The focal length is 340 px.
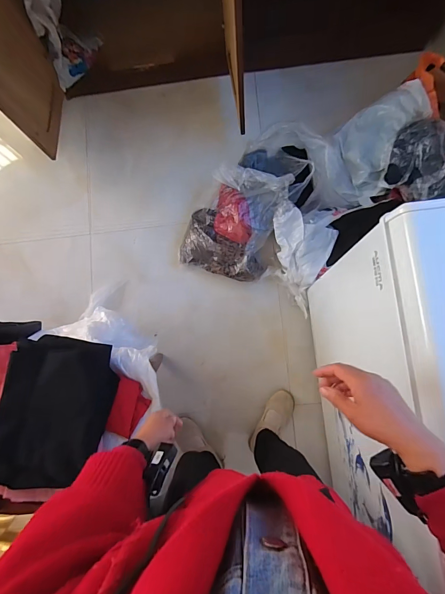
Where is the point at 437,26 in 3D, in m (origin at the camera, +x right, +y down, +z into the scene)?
(0.841, -1.056, 1.339)

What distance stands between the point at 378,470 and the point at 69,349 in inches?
29.42

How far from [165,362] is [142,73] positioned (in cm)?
122.0

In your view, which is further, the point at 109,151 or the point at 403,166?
the point at 109,151

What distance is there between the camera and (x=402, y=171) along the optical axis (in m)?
1.133

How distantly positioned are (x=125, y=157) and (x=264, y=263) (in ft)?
2.650

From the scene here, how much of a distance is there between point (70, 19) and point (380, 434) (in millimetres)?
1707

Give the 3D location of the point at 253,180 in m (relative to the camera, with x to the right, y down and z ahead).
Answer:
(0.114, -0.433, 1.263)

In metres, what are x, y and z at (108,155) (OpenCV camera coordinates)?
(-0.511, -0.632, 1.511)

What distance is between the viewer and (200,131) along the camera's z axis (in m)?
1.500

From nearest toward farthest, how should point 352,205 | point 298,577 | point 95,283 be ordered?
1. point 298,577
2. point 352,205
3. point 95,283

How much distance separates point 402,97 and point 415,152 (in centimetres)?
21.8

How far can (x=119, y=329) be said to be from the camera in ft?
3.568

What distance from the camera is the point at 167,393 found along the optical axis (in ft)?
4.437

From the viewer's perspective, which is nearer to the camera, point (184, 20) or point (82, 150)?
point (184, 20)

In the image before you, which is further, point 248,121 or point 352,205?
point 248,121

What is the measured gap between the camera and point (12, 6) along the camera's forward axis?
1102 mm

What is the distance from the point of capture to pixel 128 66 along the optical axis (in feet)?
4.681

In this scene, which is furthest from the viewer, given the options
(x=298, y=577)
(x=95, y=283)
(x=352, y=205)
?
(x=95, y=283)

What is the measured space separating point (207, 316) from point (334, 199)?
66.8cm

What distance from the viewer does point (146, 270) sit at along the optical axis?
138.9 centimetres

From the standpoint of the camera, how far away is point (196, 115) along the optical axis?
149.3 cm

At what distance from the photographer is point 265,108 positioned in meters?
1.495
